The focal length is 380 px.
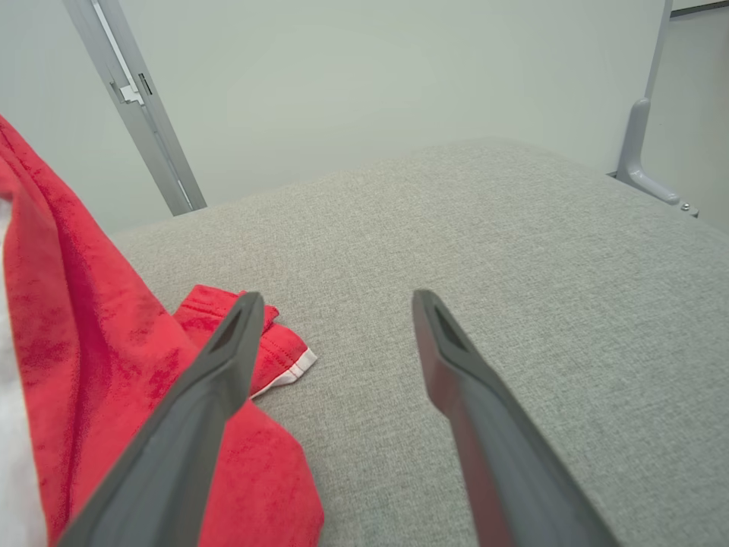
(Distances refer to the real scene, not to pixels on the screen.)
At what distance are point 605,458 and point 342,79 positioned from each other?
0.676m

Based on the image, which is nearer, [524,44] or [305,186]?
[305,186]

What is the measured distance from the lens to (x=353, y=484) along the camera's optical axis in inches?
6.57

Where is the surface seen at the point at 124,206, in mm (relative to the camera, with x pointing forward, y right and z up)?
(679, -469, 132)

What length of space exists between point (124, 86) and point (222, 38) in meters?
0.185

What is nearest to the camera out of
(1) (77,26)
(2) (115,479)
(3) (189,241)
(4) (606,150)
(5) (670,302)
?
(2) (115,479)

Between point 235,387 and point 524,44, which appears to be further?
point 524,44

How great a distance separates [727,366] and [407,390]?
15.9 centimetres

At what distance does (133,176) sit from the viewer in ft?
2.146

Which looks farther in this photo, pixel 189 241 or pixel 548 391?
pixel 189 241

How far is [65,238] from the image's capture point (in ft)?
0.536

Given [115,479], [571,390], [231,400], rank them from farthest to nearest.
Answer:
[571,390] → [231,400] → [115,479]

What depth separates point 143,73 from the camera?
1.893 ft

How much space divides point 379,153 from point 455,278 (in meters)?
0.562

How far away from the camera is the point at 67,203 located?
167 mm

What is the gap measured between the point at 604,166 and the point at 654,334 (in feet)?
2.839

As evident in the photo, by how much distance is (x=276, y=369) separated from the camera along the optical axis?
0.658ft

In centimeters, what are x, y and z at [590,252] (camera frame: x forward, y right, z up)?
(26.9, 15.3, 1.4)

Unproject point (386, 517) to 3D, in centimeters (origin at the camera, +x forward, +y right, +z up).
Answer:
(15.7, 0.9, -10.3)

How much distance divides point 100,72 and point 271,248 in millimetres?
525

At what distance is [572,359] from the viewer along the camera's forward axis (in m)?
0.205

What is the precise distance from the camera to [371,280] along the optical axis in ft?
0.872

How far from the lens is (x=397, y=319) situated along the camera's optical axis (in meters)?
0.236
